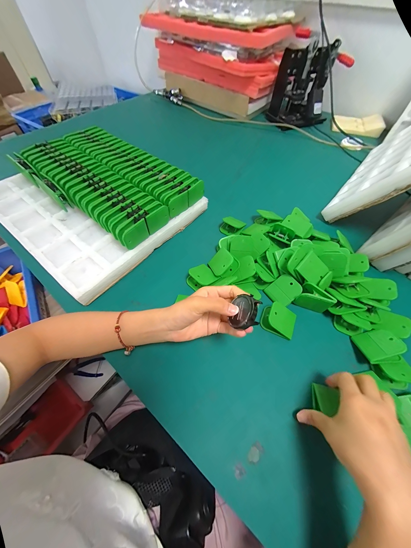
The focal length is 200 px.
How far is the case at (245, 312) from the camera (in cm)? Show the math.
Endpoints: (244, 294), (244, 330)
Physical size ≈ 4.6 cm
Size in pixels = 330 − 294 = 36 px
Depth = focal length × physical size ÷ size in pixels = 200 × 4.6 ÷ 36 = 25.6 cm
